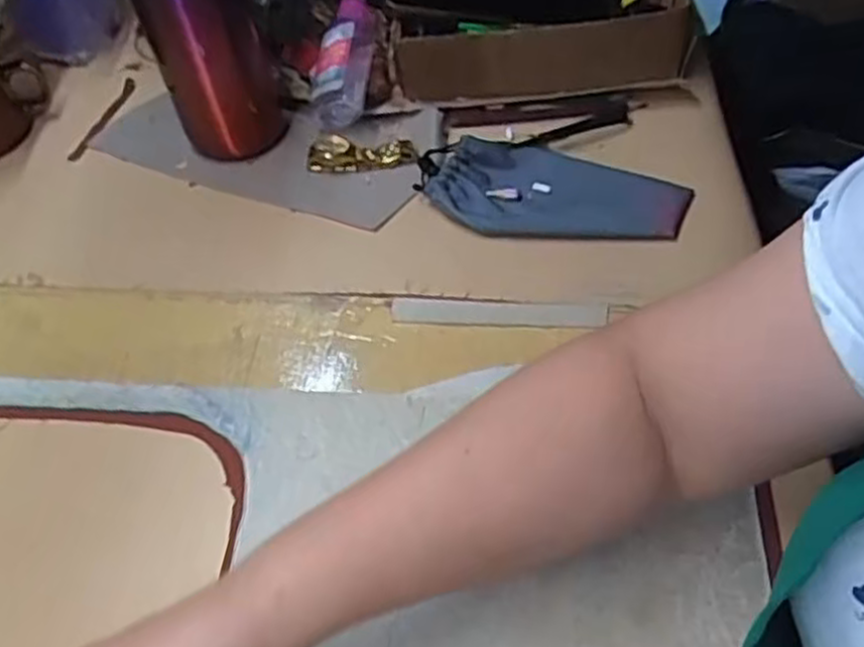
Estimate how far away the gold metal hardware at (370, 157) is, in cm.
54.7
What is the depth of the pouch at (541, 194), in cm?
52.7
